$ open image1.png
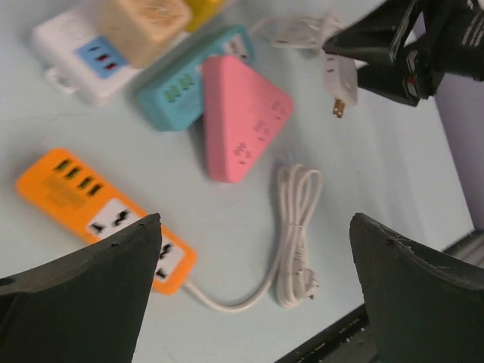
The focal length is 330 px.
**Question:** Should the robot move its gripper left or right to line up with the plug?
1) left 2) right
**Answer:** 2)

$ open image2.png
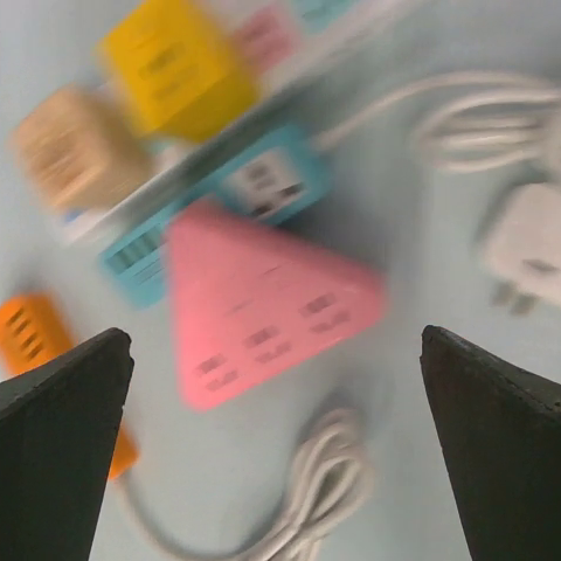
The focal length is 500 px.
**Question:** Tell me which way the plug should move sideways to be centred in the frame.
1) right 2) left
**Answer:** 2)

